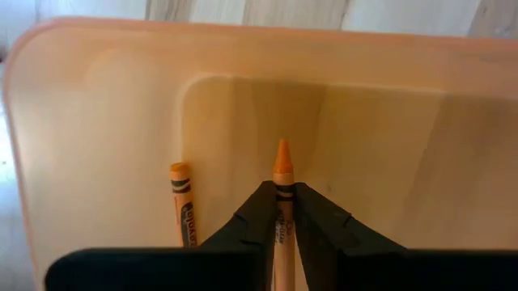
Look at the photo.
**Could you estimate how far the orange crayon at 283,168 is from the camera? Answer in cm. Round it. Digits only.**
10

